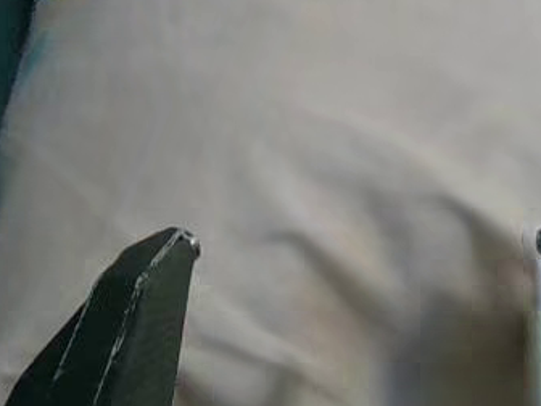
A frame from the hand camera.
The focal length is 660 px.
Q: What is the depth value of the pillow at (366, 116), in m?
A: roughly 0.202 m
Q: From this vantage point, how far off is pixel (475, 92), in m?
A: roughly 0.204 m
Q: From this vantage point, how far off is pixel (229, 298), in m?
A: roughly 0.186 m
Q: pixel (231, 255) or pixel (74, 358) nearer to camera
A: pixel (74, 358)
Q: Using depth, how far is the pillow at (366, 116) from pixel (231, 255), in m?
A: roughly 0.060 m
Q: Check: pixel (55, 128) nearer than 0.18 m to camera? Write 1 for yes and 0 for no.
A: 0
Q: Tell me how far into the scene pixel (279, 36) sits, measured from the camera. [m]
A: roughly 0.230 m
